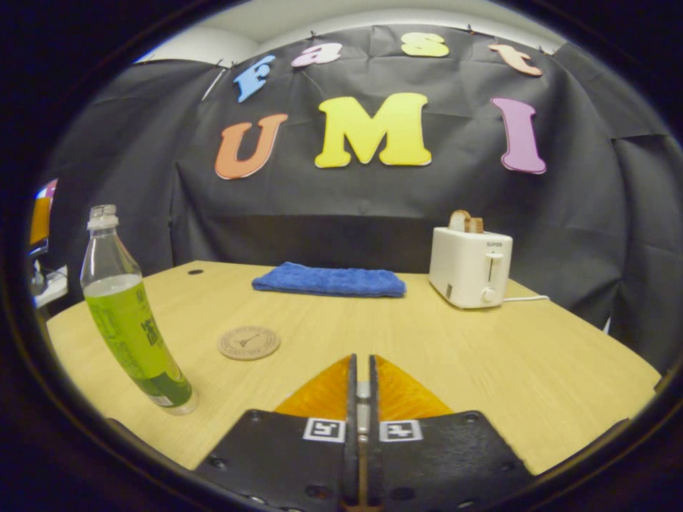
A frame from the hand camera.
- Guess how far pixel <433, 360> is from the lens. [mm]
- 242 millimeters
- Which has more distance from the camera: pixel <304, 284> or pixel <395, 339>?
- pixel <304, 284>
- Depth-wise, pixel <452, 306> or pixel <227, 386>: which comes first?
- pixel <227, 386>
- I'd like to know which is nearer the camera: pixel <409, 423> or pixel <478, 360>.
- pixel <409, 423>
